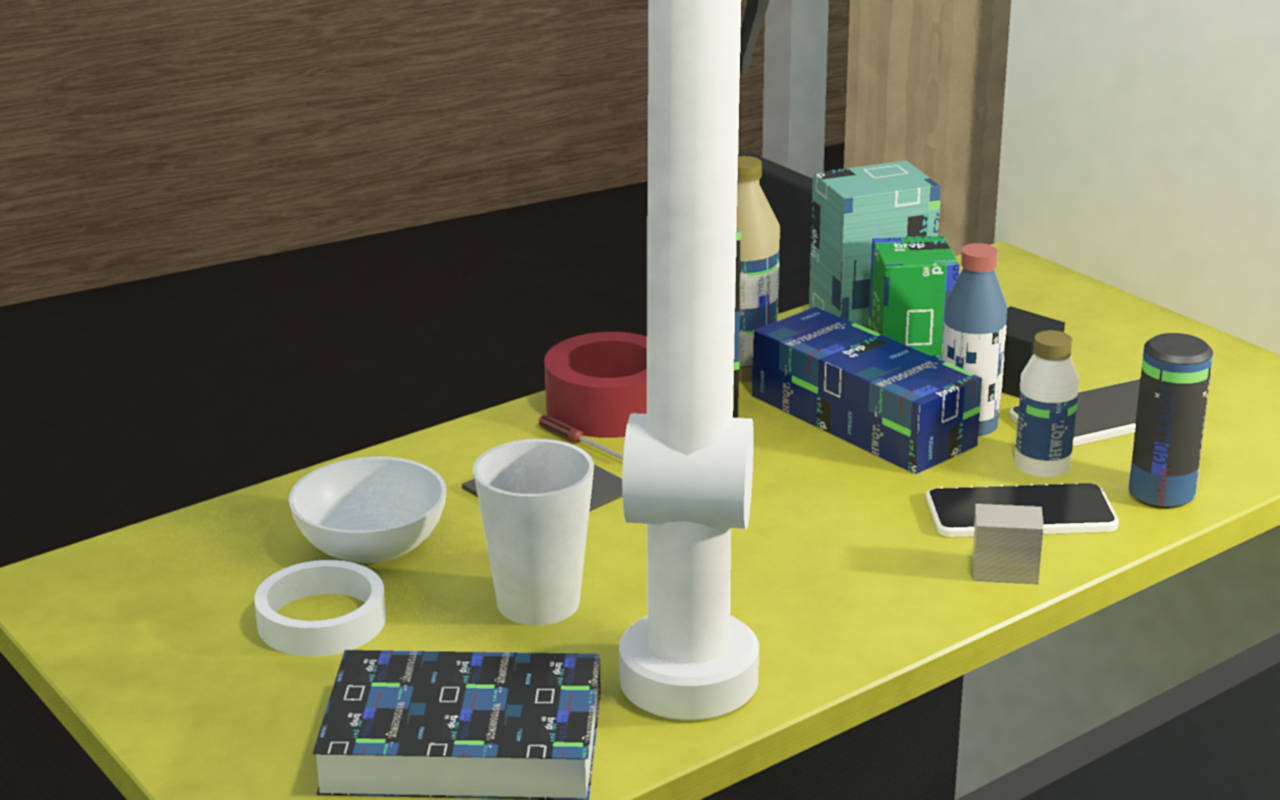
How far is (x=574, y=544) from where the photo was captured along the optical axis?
1496mm

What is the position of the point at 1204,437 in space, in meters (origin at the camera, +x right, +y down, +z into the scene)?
(0.480, 0.032, 1.773)

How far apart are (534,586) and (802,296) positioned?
204.0 cm

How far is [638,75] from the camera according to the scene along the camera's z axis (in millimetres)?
4916

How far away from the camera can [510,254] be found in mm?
4636

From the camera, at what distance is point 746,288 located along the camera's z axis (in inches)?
72.31

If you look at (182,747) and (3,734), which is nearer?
(182,747)

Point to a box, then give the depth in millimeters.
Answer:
[867,389], 1731 millimeters

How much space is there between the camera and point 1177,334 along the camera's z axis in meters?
1.641

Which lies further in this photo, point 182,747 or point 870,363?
point 870,363

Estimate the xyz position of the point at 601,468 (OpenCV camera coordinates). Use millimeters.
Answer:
(-32, 57, 1723)

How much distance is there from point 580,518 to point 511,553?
0.055 m

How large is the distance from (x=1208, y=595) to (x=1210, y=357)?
1.740ft

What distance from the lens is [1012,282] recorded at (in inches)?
81.67

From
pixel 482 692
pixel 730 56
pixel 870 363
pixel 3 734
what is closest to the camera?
pixel 730 56

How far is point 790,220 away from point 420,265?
1345 millimetres

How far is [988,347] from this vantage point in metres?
1.742

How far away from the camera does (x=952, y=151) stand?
122.36 inches
